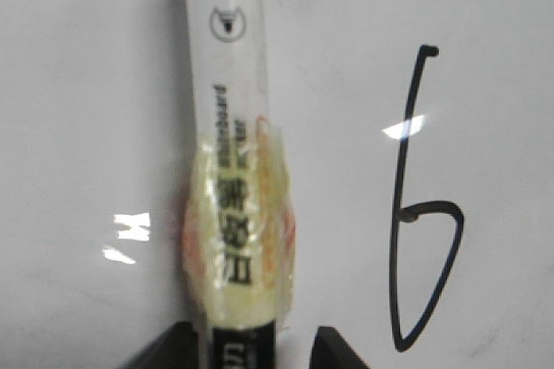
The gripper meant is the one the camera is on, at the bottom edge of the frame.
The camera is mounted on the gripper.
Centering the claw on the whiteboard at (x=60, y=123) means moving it 0.03 meters left and 0.06 meters up.
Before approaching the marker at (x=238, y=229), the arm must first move 0.00 meters left and 0.04 meters up.
